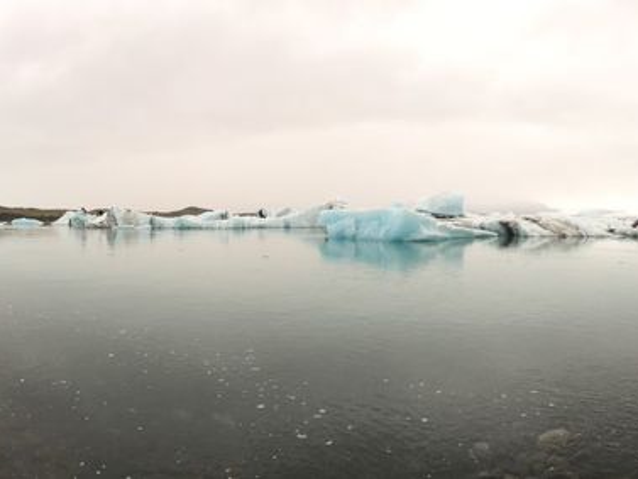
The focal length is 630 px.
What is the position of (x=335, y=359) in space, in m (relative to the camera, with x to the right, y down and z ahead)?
(0.26, 1.74, 9.14)

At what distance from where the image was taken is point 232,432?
6403mm

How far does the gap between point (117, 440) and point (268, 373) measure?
2.56 metres

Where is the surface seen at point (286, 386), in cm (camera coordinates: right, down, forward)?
(-39, 182, 785)

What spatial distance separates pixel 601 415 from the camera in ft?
21.8

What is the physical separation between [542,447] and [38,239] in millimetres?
50081

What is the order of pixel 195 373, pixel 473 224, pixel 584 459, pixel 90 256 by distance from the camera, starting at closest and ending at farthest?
pixel 584 459 < pixel 195 373 < pixel 90 256 < pixel 473 224

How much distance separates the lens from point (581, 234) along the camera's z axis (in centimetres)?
4866

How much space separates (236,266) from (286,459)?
62.4ft

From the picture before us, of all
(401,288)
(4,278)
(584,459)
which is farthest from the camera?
(4,278)

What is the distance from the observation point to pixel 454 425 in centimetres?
646

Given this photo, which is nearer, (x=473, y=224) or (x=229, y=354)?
(x=229, y=354)

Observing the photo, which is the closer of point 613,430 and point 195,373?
point 613,430

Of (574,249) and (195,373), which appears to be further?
(574,249)

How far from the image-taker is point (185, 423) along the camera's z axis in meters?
6.65

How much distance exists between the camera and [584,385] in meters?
7.70

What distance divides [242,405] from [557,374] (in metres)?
4.14

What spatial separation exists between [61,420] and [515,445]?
467 cm

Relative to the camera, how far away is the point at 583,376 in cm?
808

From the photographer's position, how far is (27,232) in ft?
220

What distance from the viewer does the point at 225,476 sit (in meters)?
5.46

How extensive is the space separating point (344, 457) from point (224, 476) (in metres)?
1.08

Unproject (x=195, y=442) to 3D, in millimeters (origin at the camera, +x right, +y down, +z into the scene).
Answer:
(-1178, 1953, 6159)
